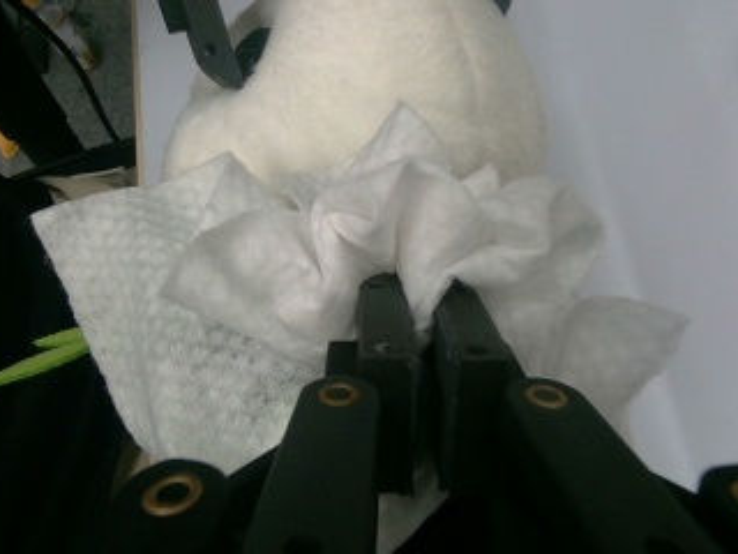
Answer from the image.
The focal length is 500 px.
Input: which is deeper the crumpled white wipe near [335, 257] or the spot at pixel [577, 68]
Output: The spot at pixel [577, 68]
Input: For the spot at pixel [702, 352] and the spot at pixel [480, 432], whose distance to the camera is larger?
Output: The spot at pixel [702, 352]
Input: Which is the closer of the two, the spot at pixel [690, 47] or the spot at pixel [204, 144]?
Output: The spot at pixel [204, 144]
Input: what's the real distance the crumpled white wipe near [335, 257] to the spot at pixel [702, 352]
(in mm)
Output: 194mm
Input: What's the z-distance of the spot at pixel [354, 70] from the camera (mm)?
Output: 155mm
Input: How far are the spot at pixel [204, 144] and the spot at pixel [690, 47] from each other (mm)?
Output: 252mm
